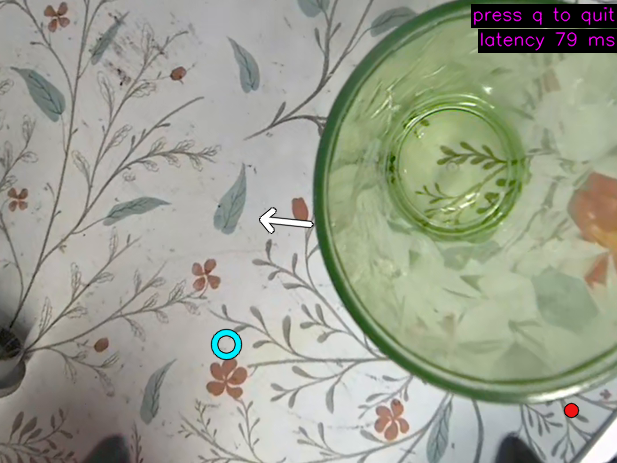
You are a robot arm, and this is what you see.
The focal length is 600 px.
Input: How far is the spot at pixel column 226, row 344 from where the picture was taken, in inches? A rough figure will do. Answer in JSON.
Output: {"result_in": 12}
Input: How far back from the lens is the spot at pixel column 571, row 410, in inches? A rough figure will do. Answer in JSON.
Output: {"result_in": 11}
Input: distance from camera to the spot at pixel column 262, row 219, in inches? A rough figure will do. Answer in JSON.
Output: {"result_in": 11}
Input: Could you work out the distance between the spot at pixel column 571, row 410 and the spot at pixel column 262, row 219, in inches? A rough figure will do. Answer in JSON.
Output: {"result_in": 6}
